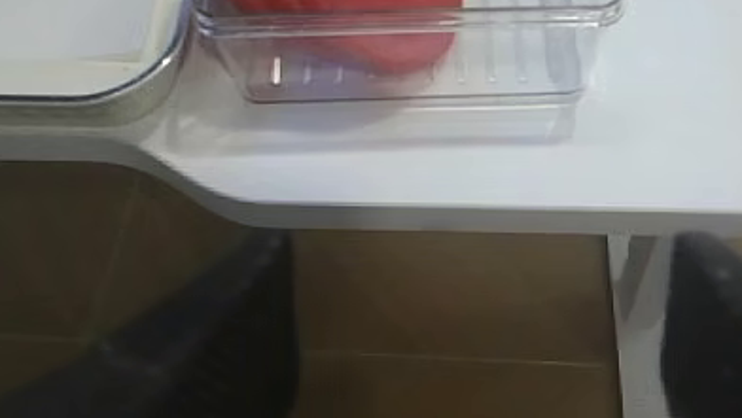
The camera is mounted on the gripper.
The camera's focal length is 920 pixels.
<question>Are you pointing at the box at x=529, y=55 closely enough that the miss is under 0.83 inches? Return a boolean.</question>
<answer>false</answer>
<question>Along the approach direction, how far must the gripper still advance to reach the box at x=529, y=55? Use a full sentence.</question>
<answer>Moving straight along its axis, the tool tip reaches the level of the box at x=529, y=55 after 8.5 inches.</answer>
